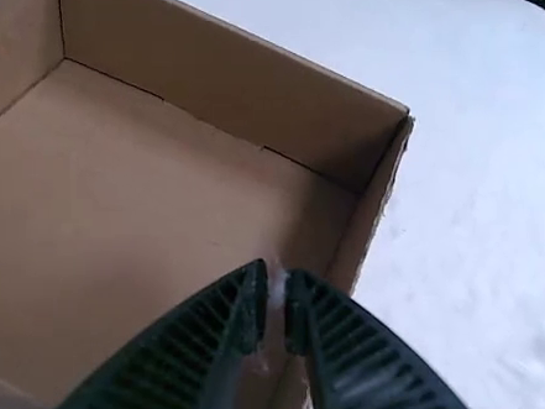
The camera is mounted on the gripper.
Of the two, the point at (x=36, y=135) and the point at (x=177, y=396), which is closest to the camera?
point at (x=177, y=396)
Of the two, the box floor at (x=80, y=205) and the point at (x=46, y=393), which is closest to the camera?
point at (x=46, y=393)
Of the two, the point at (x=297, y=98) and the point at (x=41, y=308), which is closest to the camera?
point at (x=41, y=308)
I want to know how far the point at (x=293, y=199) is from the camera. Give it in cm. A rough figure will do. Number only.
25
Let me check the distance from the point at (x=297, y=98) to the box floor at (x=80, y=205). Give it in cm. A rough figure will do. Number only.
10
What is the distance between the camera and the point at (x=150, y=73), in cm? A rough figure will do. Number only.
26
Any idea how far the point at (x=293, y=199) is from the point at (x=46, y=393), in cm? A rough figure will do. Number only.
13
